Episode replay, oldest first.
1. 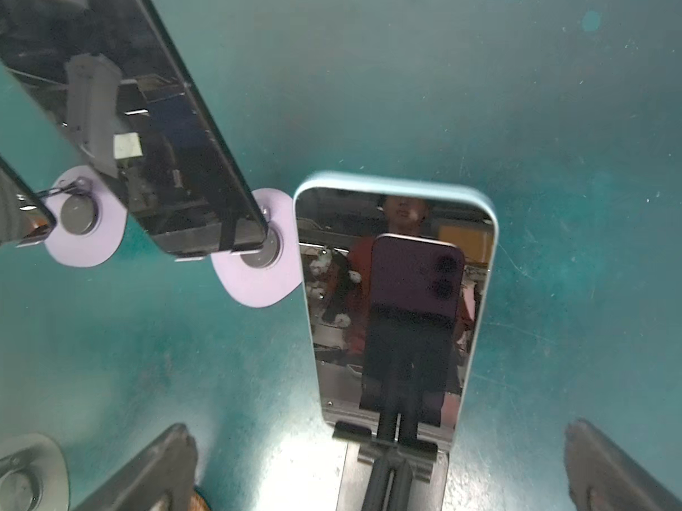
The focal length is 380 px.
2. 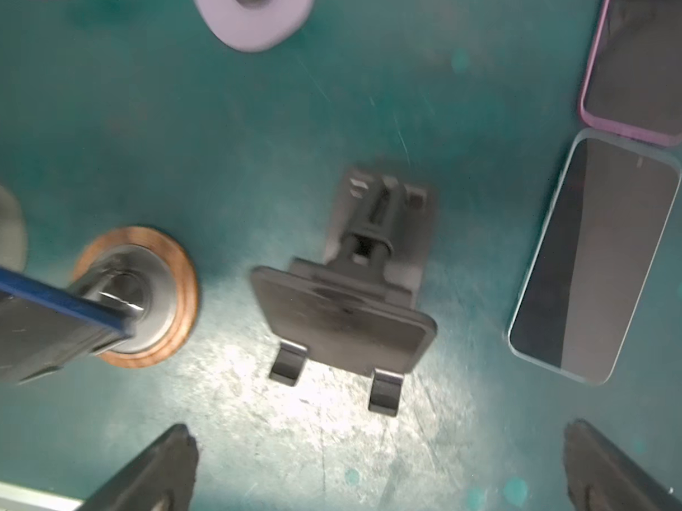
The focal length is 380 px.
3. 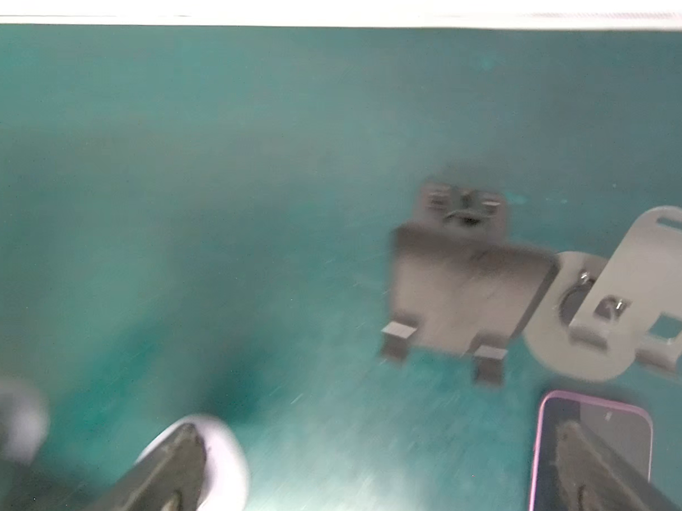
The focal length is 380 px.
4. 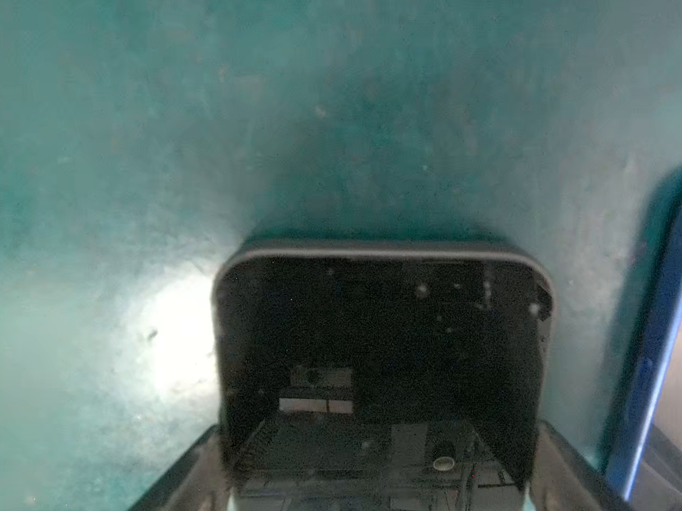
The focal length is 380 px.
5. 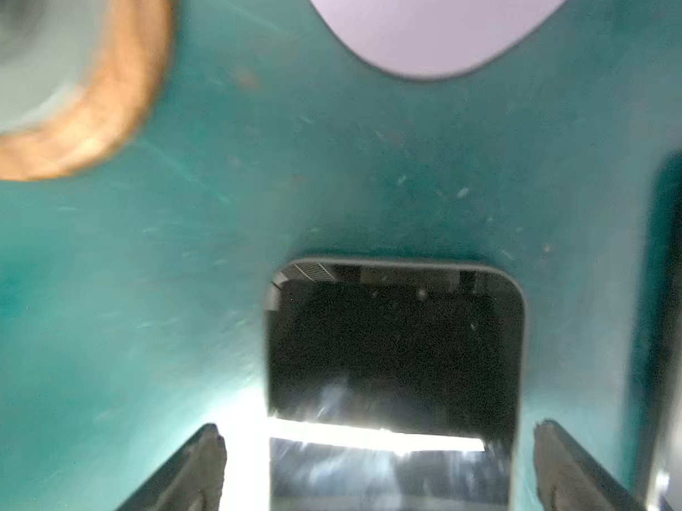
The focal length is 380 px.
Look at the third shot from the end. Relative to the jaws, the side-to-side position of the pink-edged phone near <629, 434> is 18 centimetres to the right.
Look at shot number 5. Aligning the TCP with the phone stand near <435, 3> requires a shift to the right.
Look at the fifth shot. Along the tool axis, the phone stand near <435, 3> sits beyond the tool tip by 6 centimetres.
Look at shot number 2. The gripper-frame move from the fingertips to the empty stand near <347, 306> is 1 centimetre to the left, 1 centimetre up and 5 centimetres forward.
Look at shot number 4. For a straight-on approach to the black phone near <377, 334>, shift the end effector 0 centimetres to the right and 3 centimetres up.
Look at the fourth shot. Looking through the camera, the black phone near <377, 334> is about 9 centimetres away.
